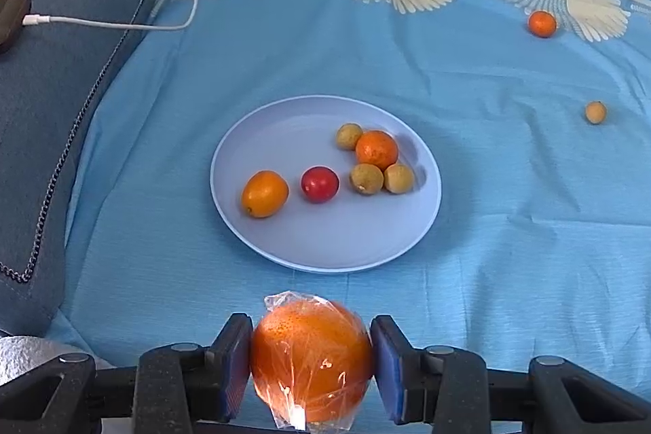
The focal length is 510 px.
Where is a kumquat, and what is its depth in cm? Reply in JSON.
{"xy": [265, 193], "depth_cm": 40.9}
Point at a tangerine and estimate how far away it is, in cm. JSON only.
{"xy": [377, 149], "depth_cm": 44.7}
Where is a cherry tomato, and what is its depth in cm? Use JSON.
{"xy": [319, 183], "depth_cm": 42.5}
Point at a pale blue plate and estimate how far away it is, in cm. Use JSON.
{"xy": [329, 243], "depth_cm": 41.3}
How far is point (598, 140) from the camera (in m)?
0.509
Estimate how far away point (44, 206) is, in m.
0.374
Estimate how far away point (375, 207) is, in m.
0.436
